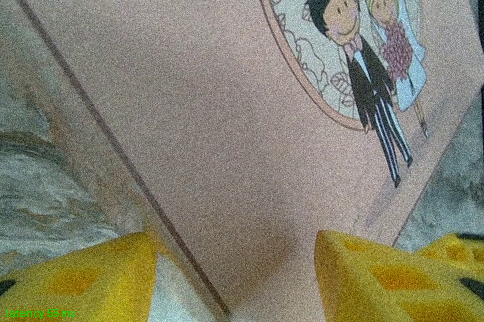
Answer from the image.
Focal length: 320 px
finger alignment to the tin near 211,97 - 0.006 m left / 0.045 m up
